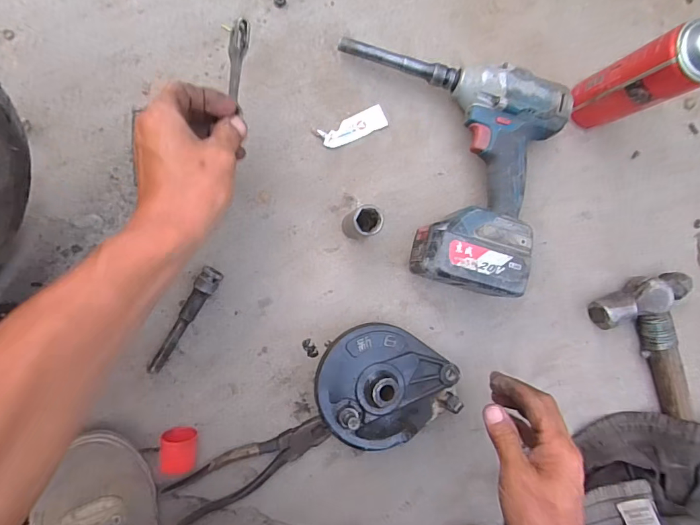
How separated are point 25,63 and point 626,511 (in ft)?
2.599

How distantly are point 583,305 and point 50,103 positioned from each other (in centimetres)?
63.6

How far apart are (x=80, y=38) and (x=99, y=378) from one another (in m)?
0.359

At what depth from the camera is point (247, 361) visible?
1.477ft

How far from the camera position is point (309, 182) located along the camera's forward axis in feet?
1.503

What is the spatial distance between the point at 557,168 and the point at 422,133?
0.172 m

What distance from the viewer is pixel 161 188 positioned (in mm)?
285

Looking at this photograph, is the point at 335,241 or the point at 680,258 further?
the point at 680,258

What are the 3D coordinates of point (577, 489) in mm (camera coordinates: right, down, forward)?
(183, 183, 334)

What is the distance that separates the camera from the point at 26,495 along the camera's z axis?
0.710ft

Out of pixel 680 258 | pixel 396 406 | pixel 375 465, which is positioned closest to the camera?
pixel 396 406

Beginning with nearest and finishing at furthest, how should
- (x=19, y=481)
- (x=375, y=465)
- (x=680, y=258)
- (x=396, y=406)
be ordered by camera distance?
(x=19, y=481) → (x=396, y=406) → (x=375, y=465) → (x=680, y=258)

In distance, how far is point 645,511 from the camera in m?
0.465

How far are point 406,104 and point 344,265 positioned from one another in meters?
0.198

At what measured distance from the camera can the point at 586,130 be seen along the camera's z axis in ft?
1.676

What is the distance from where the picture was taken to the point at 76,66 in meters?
0.419

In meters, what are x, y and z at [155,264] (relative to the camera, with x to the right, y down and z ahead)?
(-0.127, 0.002, 0.270)

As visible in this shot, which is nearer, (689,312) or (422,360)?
(422,360)

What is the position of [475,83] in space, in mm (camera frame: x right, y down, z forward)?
(131, -188, 436)

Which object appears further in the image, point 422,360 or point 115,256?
point 422,360

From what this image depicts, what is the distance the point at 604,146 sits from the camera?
0.515 m

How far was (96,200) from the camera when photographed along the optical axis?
42.2 cm

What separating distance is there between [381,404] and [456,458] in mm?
166
